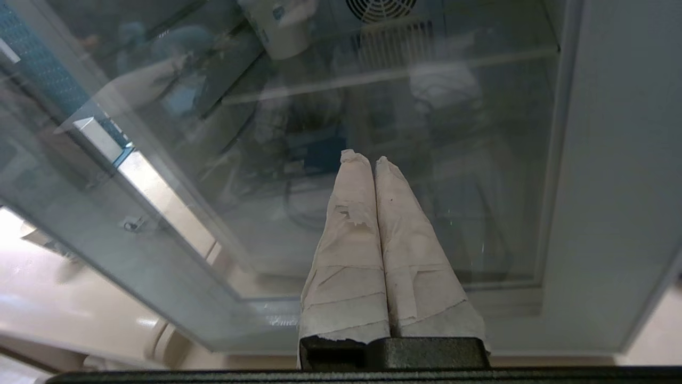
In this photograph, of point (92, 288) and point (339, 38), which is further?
point (92, 288)

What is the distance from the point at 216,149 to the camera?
1.208 ft

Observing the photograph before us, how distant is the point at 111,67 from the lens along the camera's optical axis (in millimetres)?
270

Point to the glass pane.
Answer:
(479, 160)

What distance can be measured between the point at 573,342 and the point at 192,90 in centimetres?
38.7

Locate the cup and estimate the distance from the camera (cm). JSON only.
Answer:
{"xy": [279, 32], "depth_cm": 37.6}

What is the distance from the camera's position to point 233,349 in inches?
13.92

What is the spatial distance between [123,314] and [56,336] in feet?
0.362

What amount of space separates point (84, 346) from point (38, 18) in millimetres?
408

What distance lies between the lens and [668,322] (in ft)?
0.888

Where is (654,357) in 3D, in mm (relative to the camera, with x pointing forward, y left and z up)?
(259, -240, -123)

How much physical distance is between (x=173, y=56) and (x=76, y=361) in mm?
448

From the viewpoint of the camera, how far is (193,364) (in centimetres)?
38.8

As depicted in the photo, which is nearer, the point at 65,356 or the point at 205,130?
the point at 205,130

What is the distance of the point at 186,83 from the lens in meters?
0.330

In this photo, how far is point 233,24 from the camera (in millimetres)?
379

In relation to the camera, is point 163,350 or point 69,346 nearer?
point 163,350

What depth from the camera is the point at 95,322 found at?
0.475m

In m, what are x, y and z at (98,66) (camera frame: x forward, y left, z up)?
(0.262, 0.187, 0.099)
